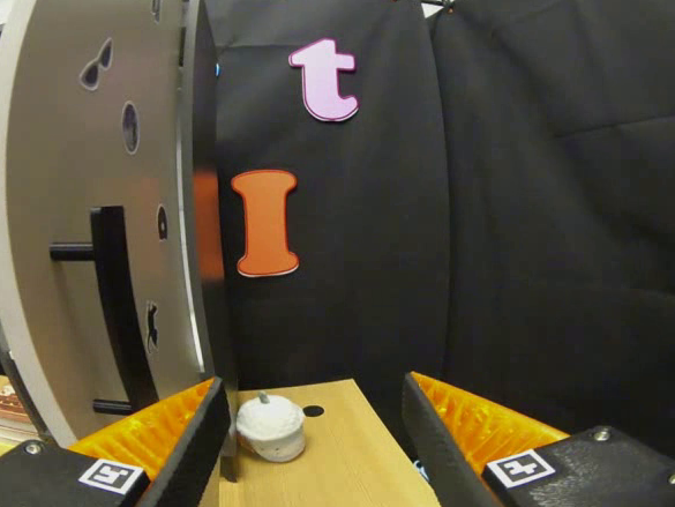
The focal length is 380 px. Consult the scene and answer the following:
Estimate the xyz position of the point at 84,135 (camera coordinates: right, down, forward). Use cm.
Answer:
(-12.9, -6.5, 14.7)

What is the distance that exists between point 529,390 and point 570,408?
0.136 metres

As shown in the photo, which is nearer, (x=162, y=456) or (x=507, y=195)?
(x=162, y=456)

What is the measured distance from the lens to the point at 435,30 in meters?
0.952

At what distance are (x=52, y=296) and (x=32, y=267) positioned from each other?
20 mm

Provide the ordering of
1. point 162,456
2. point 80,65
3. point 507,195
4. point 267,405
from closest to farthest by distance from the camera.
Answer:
point 162,456, point 80,65, point 267,405, point 507,195

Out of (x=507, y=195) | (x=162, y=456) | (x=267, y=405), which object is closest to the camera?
(x=162, y=456)

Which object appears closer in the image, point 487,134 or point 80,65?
point 80,65

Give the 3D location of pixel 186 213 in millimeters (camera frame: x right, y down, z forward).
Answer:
(-182, -53, 416)

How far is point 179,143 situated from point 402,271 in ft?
2.407

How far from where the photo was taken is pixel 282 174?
2.938 ft

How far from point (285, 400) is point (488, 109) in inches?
35.96

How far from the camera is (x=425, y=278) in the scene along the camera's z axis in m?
1.015

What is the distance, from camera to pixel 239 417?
1.982 feet

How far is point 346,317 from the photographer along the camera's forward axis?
991 millimetres

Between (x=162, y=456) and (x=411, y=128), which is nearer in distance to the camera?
(x=162, y=456)

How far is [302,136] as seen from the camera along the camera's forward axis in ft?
2.944

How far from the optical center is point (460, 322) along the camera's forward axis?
1019mm

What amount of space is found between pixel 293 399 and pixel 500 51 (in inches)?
45.11

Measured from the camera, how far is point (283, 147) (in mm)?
888

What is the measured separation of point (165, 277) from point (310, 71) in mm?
790

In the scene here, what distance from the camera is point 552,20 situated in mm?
576

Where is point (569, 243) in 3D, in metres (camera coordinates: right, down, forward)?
(0.501, -0.010, 0.685)
